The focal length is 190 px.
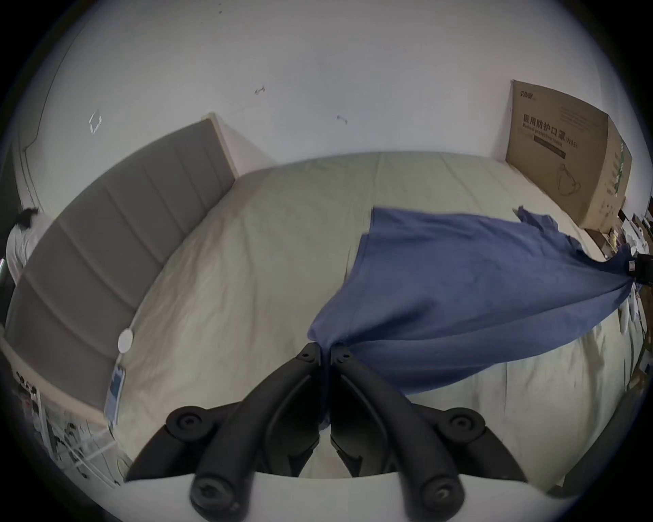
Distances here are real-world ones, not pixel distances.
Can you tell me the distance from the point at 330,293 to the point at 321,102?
2.717ft

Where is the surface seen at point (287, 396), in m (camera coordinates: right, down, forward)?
(-0.015, 0.051, 0.061)

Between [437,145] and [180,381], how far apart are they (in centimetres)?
121.1

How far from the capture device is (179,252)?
0.492 meters

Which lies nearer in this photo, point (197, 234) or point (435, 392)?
point (435, 392)

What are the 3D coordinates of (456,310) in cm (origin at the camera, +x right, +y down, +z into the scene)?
(17.8, 6.7, 22.1)

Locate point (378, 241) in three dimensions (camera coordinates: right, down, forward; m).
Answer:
(0.097, -0.039, 0.358)

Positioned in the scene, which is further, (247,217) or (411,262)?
(247,217)

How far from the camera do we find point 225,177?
0.791 m

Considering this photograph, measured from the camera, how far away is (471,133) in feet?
2.100

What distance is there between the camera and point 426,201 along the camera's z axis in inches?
17.47

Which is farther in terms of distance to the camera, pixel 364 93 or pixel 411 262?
pixel 364 93

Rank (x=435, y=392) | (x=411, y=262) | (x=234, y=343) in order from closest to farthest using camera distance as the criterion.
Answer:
(x=435, y=392), (x=234, y=343), (x=411, y=262)

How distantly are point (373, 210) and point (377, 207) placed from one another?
1.6 centimetres

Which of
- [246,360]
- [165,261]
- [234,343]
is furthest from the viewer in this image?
[165,261]

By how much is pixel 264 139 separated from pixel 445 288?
38.00 inches

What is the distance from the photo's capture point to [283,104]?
664 millimetres

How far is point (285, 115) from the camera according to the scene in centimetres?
70.4

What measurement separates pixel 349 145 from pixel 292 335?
2.823 ft

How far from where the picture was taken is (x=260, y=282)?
1.138 ft

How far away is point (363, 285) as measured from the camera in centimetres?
29.0

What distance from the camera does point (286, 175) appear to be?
2.401 feet

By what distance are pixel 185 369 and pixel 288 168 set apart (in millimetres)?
832
